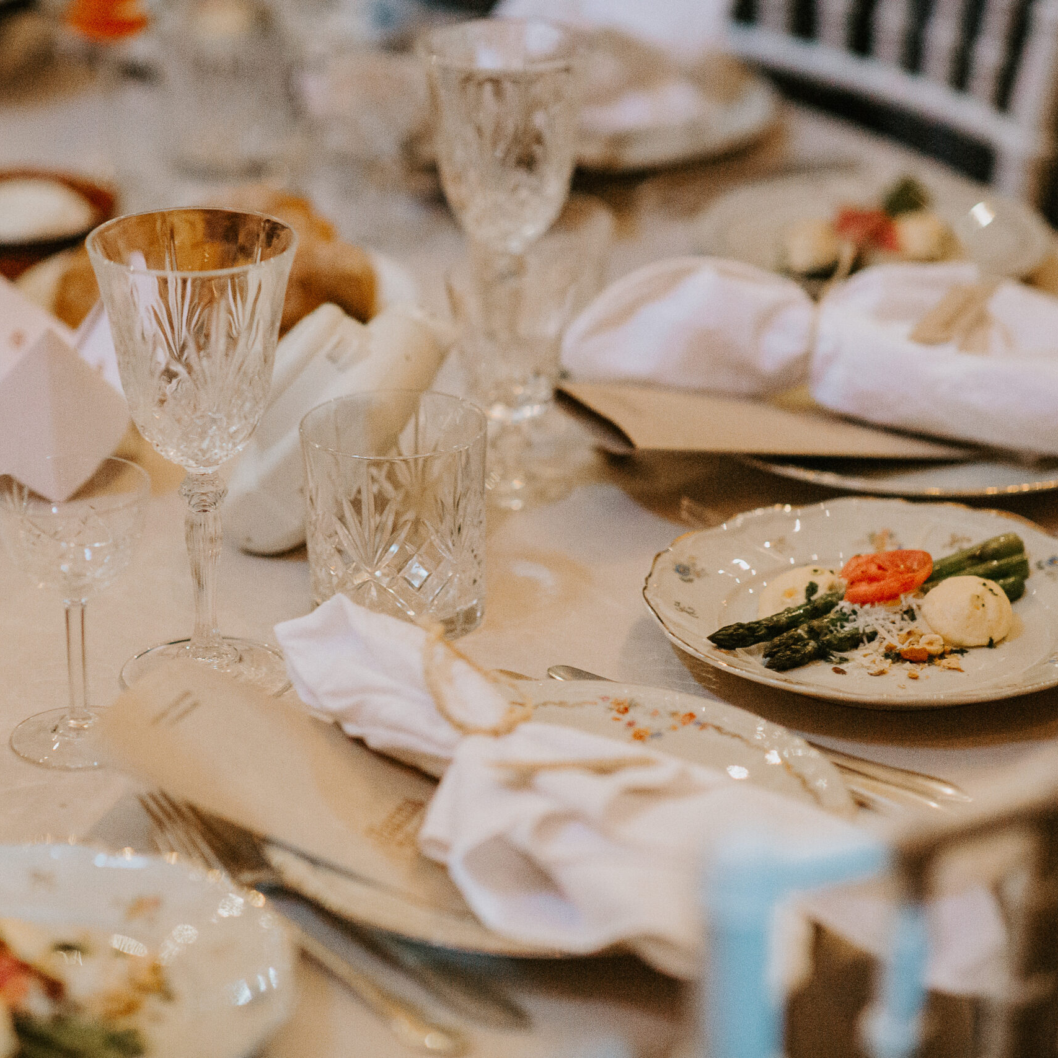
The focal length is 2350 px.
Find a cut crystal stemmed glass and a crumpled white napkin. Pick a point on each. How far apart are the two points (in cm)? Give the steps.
Cut crystal stemmed glass: at (197, 376), depth ~ 97.8 cm
Crumpled white napkin: at (581, 811), depth ~ 82.1 cm
Gap in the image plane ~ 22.0 cm
Depth gap = 97.8 - 82.1 = 15.7 cm
Straight-line distance = sqrt(gap in the image plane**2 + depth gap**2) = sqrt(22.0**2 + 15.7**2) = 27.0 cm
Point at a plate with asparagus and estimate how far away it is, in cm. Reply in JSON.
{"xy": [892, 602], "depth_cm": 102.0}
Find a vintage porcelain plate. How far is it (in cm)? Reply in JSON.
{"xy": [624, 724], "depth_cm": 91.4}
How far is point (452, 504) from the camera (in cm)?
101.2
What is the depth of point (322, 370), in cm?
110.8
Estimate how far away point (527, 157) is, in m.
1.226
